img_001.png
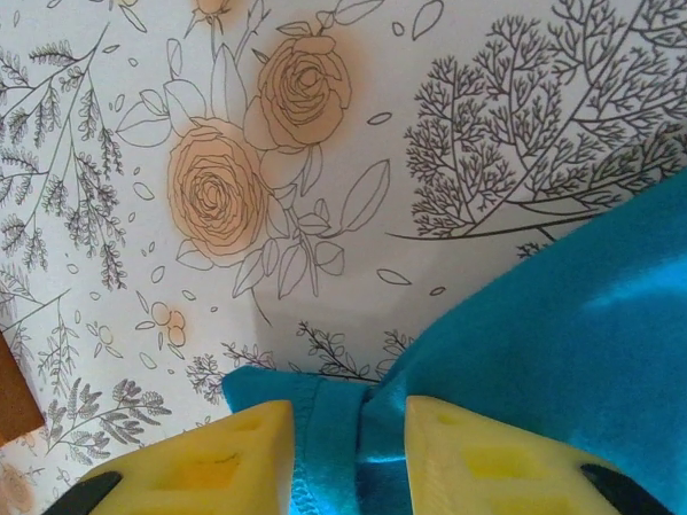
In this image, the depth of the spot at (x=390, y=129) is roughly 4.0 inches.
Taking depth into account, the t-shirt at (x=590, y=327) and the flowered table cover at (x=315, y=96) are 3.1 inches apart.
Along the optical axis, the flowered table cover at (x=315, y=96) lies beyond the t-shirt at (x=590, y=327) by 1.1 inches.
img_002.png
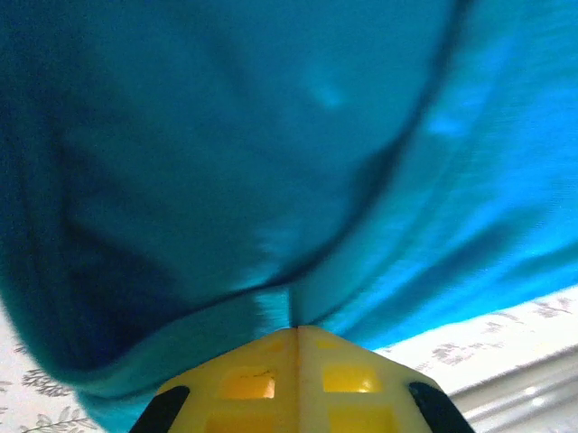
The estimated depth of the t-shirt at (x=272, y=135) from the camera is 3.5 inches.
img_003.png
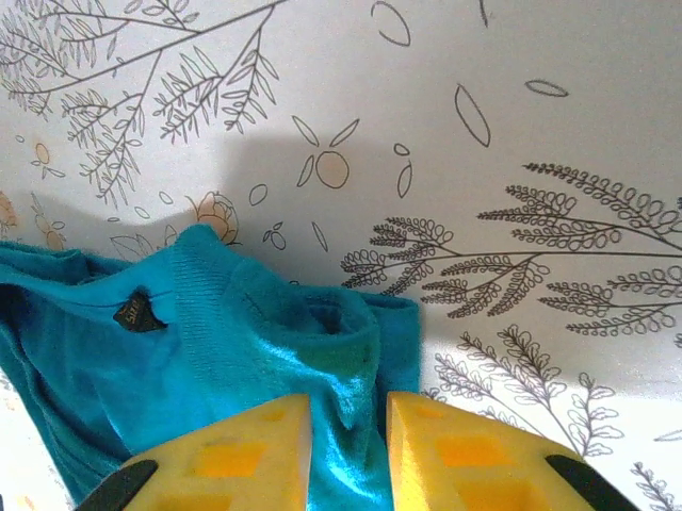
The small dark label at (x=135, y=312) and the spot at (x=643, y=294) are 5.4 inches apart.
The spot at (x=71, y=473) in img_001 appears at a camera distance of 8.4 inches.
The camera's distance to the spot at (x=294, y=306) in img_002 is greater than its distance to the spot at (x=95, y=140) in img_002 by 1.3 inches.
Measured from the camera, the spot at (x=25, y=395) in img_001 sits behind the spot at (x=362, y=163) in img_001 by 4.2 inches.
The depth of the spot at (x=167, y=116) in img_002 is 3.1 inches.
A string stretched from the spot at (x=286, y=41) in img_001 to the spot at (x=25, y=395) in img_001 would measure 8.3 inches.
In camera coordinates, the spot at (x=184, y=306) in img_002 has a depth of 4.2 inches.
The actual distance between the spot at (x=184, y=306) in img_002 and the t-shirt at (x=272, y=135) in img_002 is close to 2.2 inches.
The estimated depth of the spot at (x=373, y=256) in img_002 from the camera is 4.4 inches.
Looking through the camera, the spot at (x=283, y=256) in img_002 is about 4.2 inches away.
